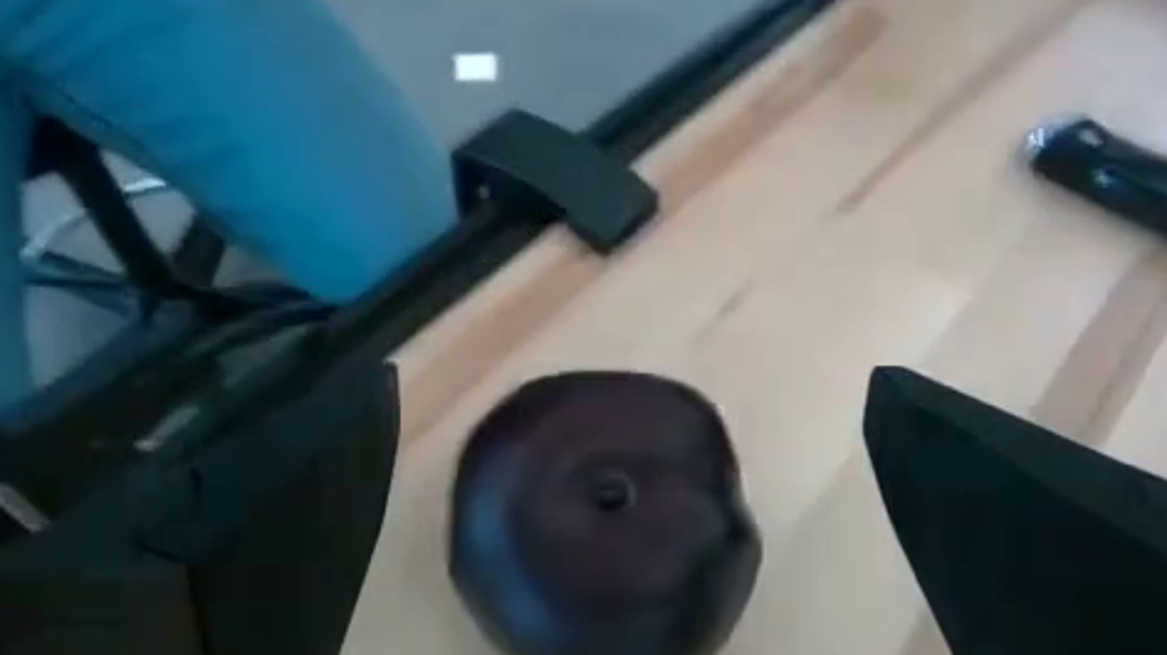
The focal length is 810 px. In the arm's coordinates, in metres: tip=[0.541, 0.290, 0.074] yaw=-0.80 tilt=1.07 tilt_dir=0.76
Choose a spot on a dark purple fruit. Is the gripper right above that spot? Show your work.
Dark purple fruit: pixel (604, 545)
Where the gripper would land: (626, 484)
Error right in the image ≈ -0.003 m
Error up in the image ≈ -0.009 m
Image right, in the arm's axes = (cos(yaw), sin(yaw)) = (cos(-0.80), sin(-0.80)) = (0.697, -0.717)
Image up, in the arm's axes = (-sin(yaw), cos(yaw)) = (0.717, 0.697)
Move = error right × image right + error up × image up = -0.003 × (0.697, -0.717) + (-0.009) × (0.717, 0.697) = (-0.009, -0.004) m
New position = tip + move = (0.541, 0.290) + (-0.009, -0.004) = (0.532, 0.286) m
Length of the move = √((-0.009)² + (-0.004)²) = 0.010 m
Lined up (within 0.02 m)? 0.010 < 0.02, so yes
